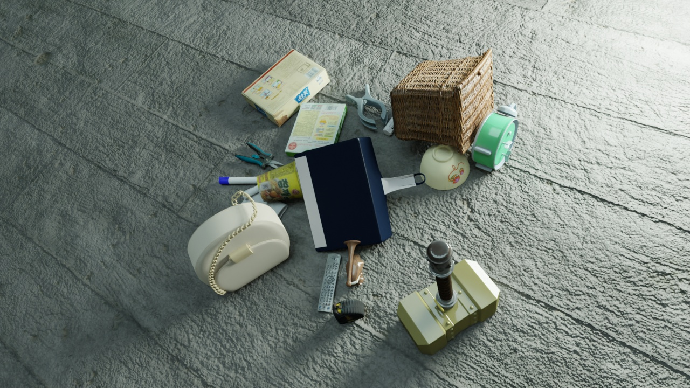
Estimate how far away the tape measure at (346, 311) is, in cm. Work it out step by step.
Edges: (332, 310), (364, 310)
Actual span ~ 6.9 cm
Span in the image = 364 - 332 = 32 px
Focal length ~ 490 px
Depth = focal length * actual span / span in the image = 490 * 6.9 / 32 = 105.7 cm
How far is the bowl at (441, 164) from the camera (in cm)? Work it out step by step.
Edges: (419, 168), (469, 168)
Actual span ~ 11.8 cm
Span in the image = 469 - 419 = 50 px
Depth = focal length * actual span / span in the image = 490 * 11.8 / 50 = 115.6 cm
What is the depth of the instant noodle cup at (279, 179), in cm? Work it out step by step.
Edges: (258, 189), (298, 179)
Actual span ~ 10.2 cm
Span in the image = sqrt((298 - 258)**2 + (189 - 179)**2) = 41 px
Depth = focal length * actual span / span in the image = 490 * 10.2 / 41 = 121.9 cm
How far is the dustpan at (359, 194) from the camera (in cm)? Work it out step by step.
Edges: (305, 205), (425, 177)
Actual span ~ 28.0 cm
Span in the image = sqrt((425 - 305)**2 + (205 - 177)**2) = 123 px
Depth = focal length * actual span / span in the image = 490 * 28.0 / 123 = 111.5 cm
